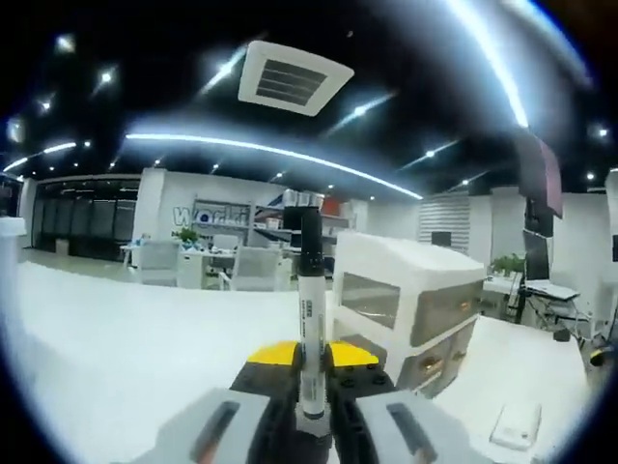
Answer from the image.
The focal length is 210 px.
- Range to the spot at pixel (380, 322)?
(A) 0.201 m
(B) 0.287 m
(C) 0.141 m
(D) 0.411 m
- (A)
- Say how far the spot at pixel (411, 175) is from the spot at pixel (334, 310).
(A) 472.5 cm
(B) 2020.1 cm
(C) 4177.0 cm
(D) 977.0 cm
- (A)
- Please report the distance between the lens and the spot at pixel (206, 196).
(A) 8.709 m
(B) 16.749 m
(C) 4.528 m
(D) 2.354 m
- (C)
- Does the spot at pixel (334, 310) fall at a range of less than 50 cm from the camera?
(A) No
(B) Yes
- (B)
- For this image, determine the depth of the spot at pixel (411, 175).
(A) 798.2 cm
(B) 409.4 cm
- (B)
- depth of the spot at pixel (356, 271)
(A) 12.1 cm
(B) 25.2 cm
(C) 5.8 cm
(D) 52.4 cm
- (B)
